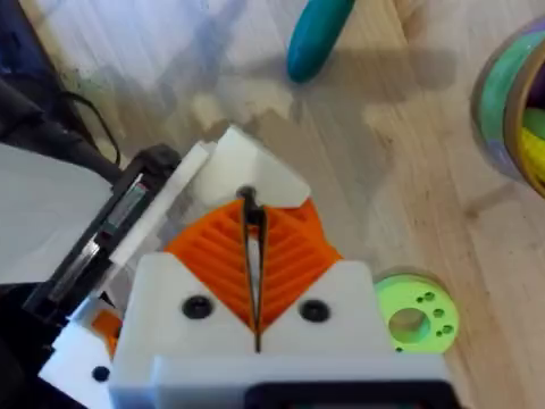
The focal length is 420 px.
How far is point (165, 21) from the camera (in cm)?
35.2
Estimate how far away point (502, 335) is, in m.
0.399
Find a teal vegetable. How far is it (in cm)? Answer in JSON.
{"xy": [319, 33], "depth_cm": 31.2}
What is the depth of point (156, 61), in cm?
36.3
